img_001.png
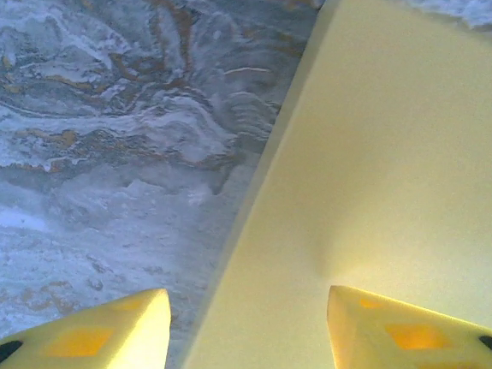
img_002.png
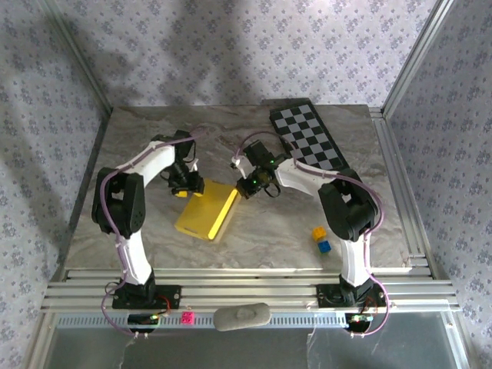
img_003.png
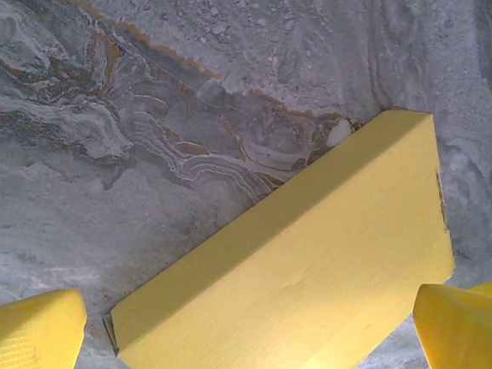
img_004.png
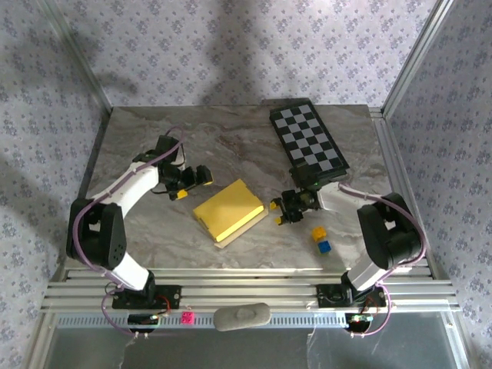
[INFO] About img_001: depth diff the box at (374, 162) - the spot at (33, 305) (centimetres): -2.0
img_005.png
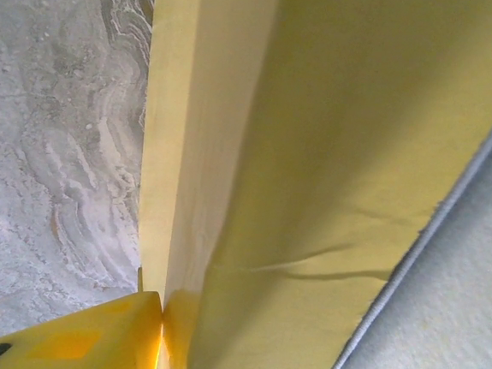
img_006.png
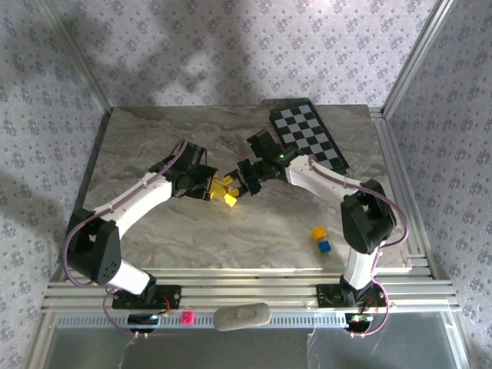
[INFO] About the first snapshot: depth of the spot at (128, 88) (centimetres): 9.8
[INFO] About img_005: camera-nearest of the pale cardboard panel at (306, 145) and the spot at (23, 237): pale cardboard panel at (306, 145)
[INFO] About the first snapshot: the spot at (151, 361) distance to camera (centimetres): 7.7
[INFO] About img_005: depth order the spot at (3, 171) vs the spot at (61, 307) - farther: spot at (61, 307)
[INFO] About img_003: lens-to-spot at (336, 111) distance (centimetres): 19.6
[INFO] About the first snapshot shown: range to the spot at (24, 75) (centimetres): 9.2
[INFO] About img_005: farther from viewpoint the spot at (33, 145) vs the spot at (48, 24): spot at (33, 145)
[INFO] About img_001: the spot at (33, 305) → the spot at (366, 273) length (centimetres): 13.4
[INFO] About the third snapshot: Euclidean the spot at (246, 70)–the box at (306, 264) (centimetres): 10.2
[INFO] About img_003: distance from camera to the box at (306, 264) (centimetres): 17.3
